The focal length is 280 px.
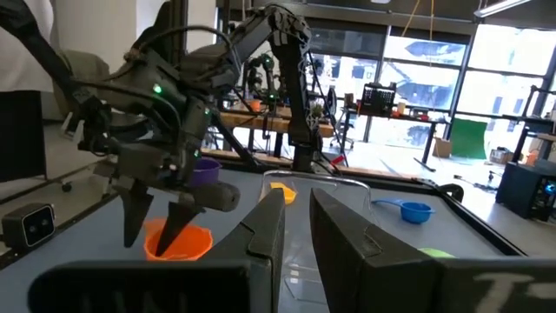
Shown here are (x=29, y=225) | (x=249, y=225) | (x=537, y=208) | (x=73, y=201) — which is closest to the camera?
(x=249, y=225)

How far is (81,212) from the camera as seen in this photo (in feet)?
1.476

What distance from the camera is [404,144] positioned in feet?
13.604

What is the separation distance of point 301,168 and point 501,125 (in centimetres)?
457.5

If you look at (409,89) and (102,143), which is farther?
(409,89)

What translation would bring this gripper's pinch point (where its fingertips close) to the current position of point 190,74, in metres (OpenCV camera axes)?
(-0.113, -0.118, 0.229)

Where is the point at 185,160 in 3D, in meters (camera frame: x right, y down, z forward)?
(-0.103, 0.003, 0.321)

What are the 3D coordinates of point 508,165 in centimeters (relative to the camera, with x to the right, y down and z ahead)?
(260.2, 9.3, 313.7)

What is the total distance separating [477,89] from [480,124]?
1.643ft

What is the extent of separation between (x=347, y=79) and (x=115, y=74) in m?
4.142

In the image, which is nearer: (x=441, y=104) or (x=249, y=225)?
(x=249, y=225)

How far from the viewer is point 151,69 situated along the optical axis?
292 millimetres

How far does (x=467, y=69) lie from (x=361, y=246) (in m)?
4.868

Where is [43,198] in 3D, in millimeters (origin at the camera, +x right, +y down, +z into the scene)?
(-1767, 314, 2136)

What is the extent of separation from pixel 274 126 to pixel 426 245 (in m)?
1.301

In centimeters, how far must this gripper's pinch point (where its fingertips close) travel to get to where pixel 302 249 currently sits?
33.8

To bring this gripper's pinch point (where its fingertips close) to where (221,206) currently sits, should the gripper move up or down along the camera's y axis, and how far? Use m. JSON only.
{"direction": "down", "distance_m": 0.037}

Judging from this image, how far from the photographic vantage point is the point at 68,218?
1.403 ft

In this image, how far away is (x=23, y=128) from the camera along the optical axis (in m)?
2.370

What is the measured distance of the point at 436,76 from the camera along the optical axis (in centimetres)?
402.1

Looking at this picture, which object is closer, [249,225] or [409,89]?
[249,225]

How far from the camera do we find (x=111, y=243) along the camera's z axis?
1.265ft

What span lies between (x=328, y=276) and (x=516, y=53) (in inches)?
204.40

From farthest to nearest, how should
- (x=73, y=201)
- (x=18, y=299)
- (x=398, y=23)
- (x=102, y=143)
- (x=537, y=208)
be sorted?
1. (x=398, y=23)
2. (x=537, y=208)
3. (x=73, y=201)
4. (x=102, y=143)
5. (x=18, y=299)

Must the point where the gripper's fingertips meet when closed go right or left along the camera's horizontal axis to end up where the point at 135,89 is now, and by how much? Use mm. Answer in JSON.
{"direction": "left", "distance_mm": 152}

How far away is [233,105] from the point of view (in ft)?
6.417

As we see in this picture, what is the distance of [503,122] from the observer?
13.152ft
